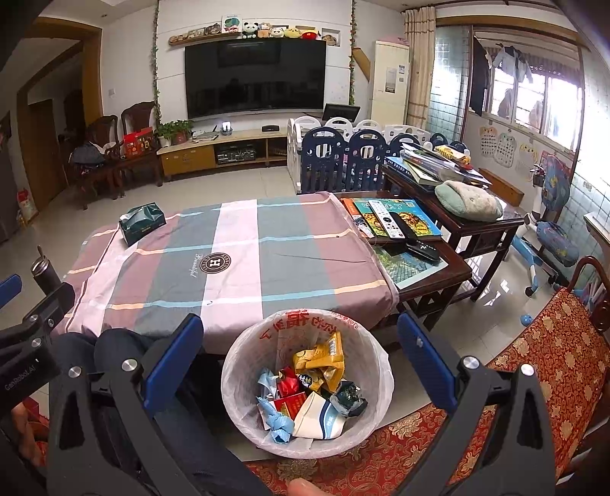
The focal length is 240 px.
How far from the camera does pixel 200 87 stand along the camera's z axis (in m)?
2.095

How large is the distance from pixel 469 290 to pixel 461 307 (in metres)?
0.114

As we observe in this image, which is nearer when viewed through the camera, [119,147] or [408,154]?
[408,154]

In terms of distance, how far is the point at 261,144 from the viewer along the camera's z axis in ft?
8.000

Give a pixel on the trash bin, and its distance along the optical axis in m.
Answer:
(376, 385), 0.336 m

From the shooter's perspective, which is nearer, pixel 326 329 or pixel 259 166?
pixel 326 329

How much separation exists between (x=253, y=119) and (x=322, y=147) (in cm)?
137.7

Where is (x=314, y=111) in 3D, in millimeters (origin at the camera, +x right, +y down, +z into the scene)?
(152, -1741, 2633)

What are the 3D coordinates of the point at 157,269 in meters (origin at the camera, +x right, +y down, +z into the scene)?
(-0.389, 0.058, 0.544)

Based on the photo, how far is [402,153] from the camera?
88.7 cm

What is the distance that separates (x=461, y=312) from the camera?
0.985m

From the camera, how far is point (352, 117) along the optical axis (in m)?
2.650

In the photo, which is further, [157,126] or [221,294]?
[157,126]

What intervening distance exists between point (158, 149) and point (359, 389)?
2.823 meters

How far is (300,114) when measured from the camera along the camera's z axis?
2648 millimetres

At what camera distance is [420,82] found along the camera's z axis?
215.7 centimetres

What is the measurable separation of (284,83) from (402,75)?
1.451 m

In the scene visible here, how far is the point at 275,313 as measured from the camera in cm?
44.3
